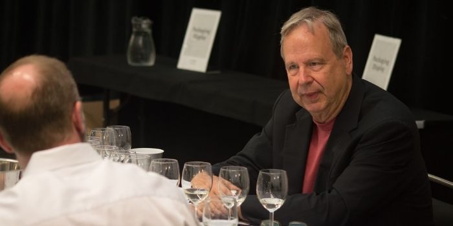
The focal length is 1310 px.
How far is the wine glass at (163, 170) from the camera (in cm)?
427.0
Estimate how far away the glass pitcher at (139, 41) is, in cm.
945.1
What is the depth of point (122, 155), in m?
4.697
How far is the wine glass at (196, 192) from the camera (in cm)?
425.7
